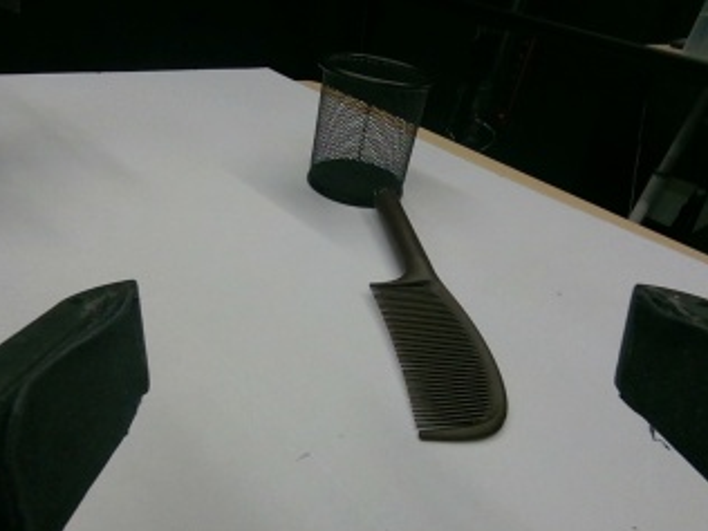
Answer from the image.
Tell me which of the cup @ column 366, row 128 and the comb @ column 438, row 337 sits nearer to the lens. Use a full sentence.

In the comparison between the cup @ column 366, row 128 and the comb @ column 438, row 337, the closer to the camera is the comb.

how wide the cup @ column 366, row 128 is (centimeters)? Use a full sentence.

Measured across, the cup @ column 366, row 128 comes to 7.6 cm.

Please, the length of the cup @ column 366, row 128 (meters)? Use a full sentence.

Tip to tip, the cup @ column 366, row 128 measures about 0.120 m.

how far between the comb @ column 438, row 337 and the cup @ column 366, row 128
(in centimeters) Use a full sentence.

Measured point to point, the comb @ column 438, row 337 and the cup @ column 366, row 128 are 17.2 cm apart.

